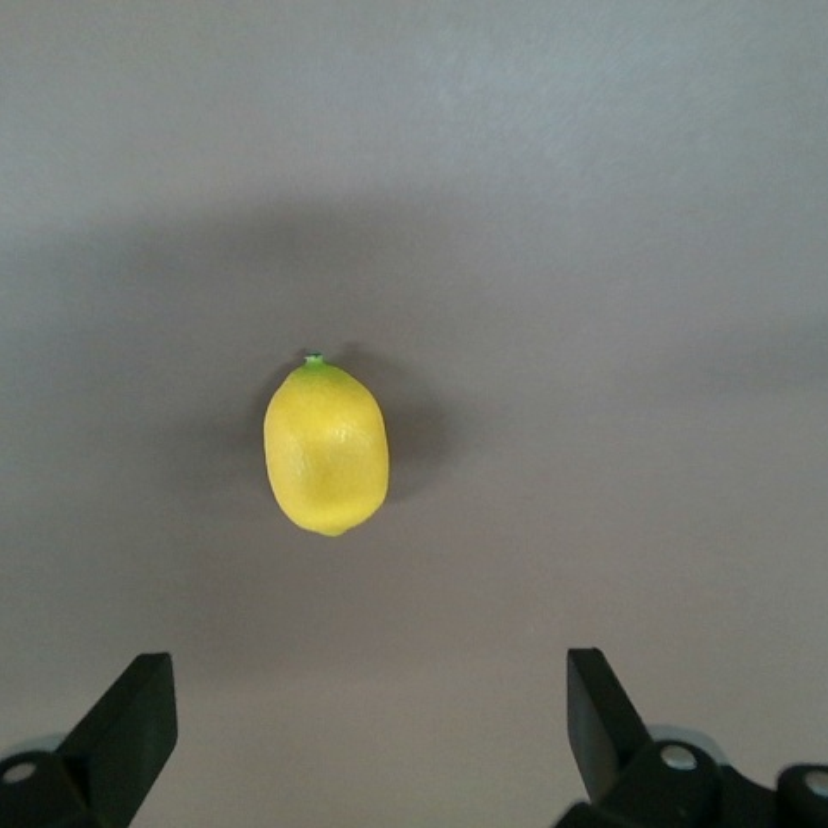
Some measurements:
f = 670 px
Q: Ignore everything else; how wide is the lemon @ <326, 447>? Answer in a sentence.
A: The lemon @ <326, 447> is approximately 6 cm in width.
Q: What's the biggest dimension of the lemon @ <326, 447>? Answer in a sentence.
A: End to end, the lemon @ <326, 447> spans about 9 cm.
